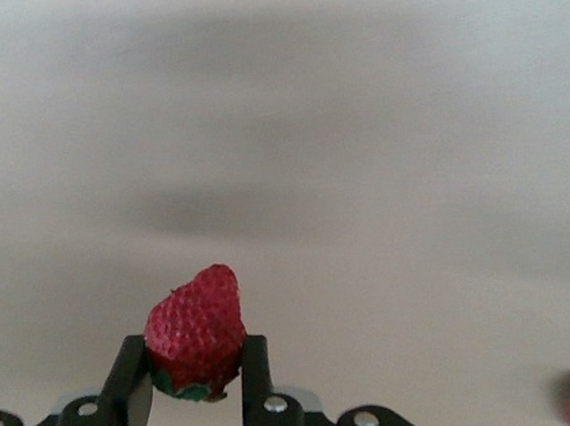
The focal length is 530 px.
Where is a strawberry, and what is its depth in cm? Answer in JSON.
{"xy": [196, 334], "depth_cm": 14.4}
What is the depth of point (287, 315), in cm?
32.3
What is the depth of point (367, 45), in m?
0.27
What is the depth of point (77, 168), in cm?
33.8
